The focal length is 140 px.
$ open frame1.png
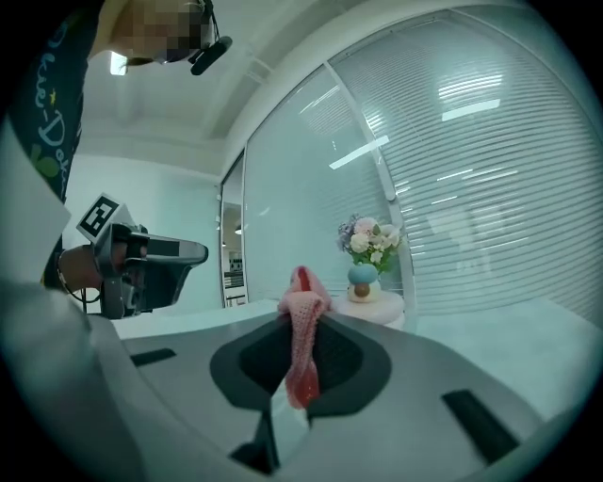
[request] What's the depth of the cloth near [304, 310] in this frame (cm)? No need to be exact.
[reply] 9 cm
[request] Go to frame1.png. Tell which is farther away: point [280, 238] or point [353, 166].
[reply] Point [280, 238]
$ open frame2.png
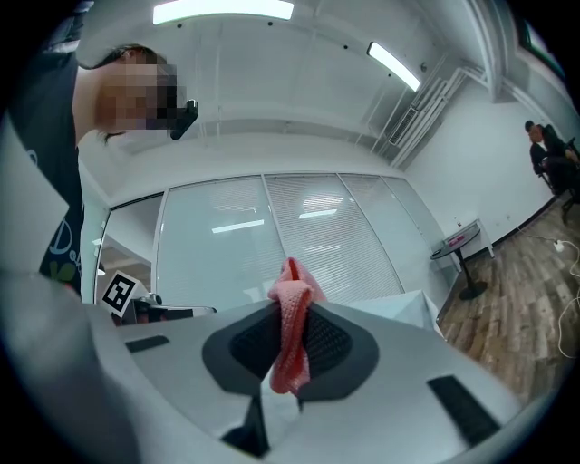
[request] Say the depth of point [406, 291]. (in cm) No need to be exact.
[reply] 119 cm
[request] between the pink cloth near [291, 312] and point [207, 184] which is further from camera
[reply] Point [207, 184]
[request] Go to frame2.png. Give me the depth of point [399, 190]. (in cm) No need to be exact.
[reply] 222 cm
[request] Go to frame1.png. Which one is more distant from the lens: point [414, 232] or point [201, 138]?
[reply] Point [201, 138]
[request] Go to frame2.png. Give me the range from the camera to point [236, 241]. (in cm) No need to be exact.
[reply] 109 cm
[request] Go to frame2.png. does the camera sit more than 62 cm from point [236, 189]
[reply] Yes
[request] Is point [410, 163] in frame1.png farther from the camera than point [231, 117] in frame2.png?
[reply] No
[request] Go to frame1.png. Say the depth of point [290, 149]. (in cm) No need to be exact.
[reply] 80 cm
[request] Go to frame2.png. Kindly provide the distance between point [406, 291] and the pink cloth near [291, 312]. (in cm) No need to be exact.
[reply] 180 cm
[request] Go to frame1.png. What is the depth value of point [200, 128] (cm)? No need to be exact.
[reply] 176 cm
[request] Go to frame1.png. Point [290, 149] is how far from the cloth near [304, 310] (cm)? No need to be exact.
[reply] 94 cm
